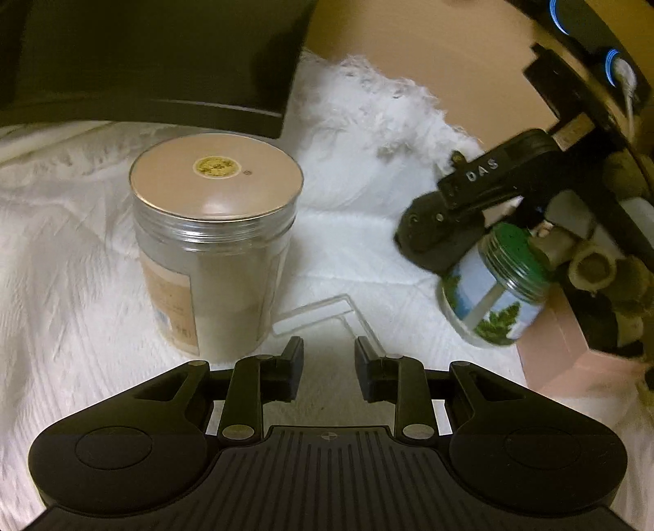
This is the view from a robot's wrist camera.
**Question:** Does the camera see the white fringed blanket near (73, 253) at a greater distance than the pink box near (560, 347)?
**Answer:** no

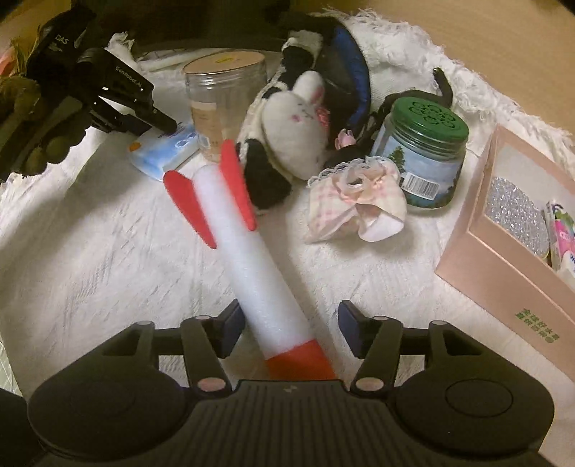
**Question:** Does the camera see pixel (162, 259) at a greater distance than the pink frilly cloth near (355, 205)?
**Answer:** yes

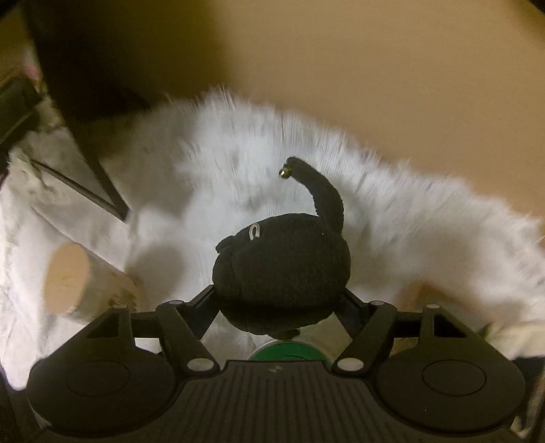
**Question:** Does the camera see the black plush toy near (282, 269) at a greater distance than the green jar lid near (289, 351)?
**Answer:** no

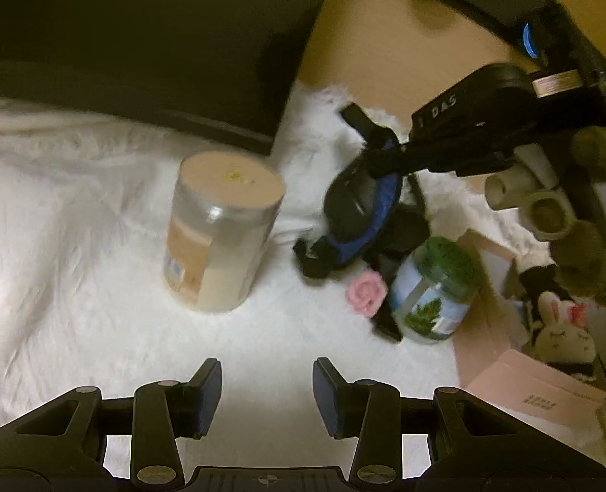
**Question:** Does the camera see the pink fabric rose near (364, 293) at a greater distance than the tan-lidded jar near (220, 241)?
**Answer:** yes

